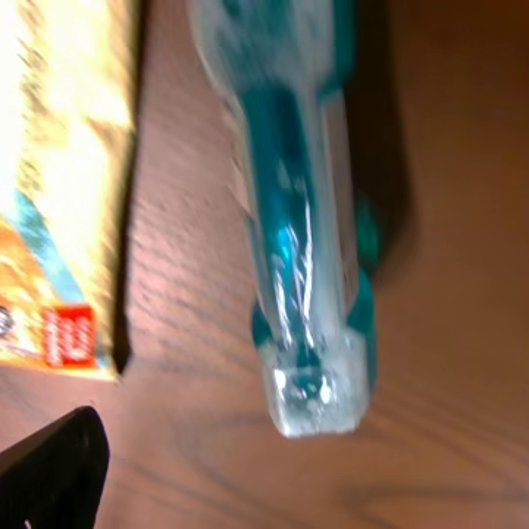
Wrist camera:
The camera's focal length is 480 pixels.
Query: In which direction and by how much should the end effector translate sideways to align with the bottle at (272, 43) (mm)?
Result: Left 13 millimetres.
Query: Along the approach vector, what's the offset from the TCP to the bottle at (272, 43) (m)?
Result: Roughly 0.039 metres.
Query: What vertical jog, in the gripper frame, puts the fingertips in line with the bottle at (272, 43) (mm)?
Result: Up 72 millimetres.
